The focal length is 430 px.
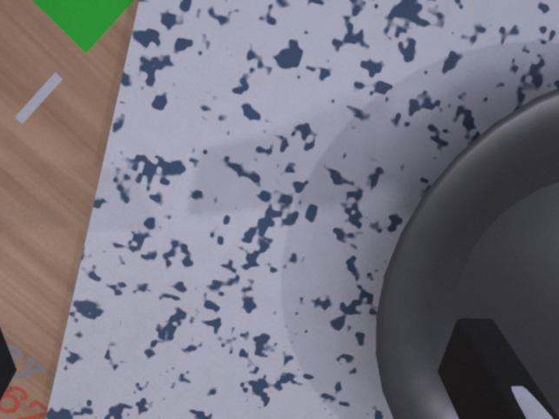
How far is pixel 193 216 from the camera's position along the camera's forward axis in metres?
0.160

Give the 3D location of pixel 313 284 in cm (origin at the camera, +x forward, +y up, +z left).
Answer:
(17.1, -3.0, -1.3)

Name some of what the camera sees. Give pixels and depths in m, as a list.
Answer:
- plate (521, 257): 0.172 m

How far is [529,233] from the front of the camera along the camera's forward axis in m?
0.170

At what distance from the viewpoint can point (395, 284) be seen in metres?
0.150

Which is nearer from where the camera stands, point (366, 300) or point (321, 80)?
point (321, 80)

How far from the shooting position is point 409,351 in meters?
0.163

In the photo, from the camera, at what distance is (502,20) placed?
0.156m

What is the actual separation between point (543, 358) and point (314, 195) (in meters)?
0.119

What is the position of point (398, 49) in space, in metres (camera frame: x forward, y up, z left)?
(0.155, 0.057, -0.042)

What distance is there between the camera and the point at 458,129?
0.163 meters

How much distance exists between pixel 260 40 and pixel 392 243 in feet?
0.299

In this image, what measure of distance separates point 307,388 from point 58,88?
153 millimetres

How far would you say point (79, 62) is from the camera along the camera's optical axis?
147 mm

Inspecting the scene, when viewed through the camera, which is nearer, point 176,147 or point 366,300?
point 176,147

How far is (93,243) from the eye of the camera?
0.522 ft

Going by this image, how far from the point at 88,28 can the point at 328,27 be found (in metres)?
0.084
